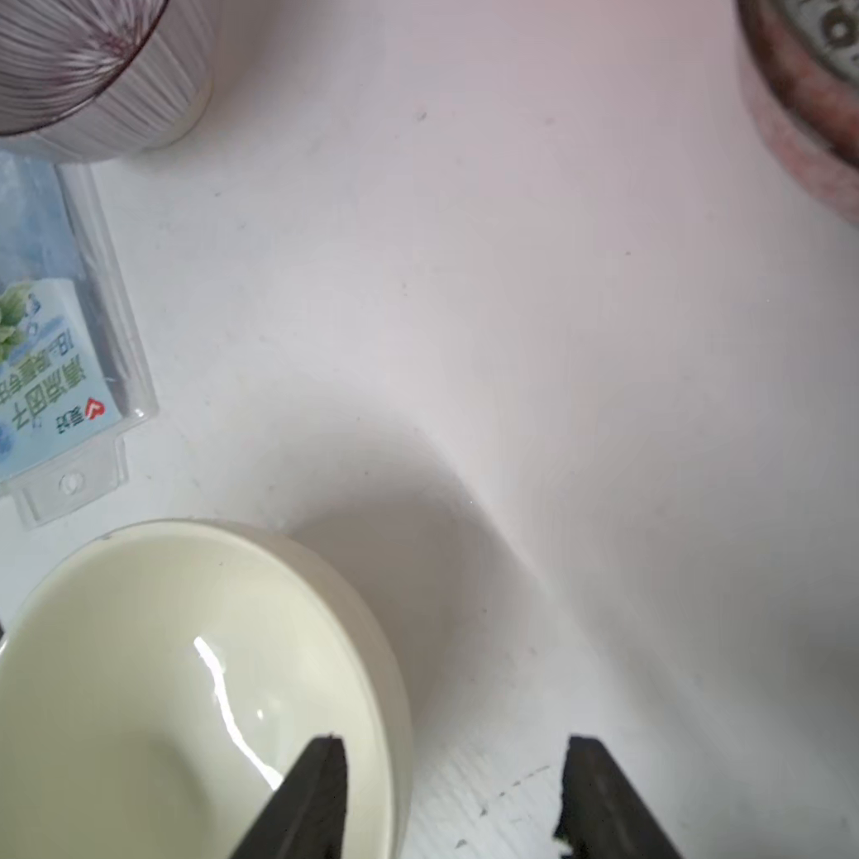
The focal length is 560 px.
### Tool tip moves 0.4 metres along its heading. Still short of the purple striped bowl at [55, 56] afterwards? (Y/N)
N.

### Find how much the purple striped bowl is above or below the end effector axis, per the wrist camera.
Up 0.12 metres.

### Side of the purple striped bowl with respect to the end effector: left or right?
Left.

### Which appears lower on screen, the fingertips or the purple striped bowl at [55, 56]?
The fingertips.

